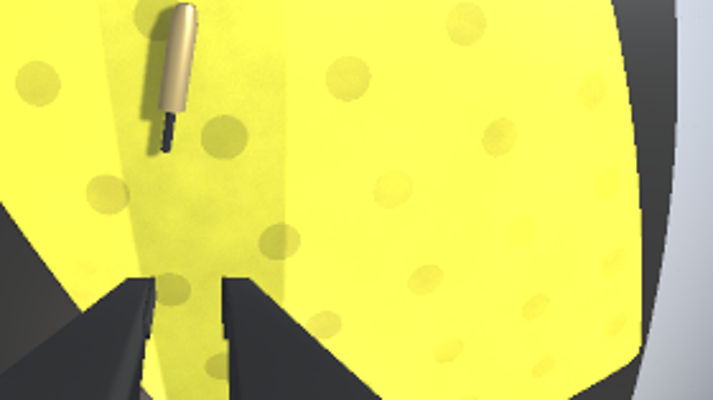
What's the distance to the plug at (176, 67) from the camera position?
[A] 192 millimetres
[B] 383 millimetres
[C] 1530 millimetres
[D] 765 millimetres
A
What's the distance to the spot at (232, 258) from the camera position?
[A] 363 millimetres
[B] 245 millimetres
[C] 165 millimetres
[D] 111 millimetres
B
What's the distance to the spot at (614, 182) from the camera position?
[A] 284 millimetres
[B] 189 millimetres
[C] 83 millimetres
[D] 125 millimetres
A
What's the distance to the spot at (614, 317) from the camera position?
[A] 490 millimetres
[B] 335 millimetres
B
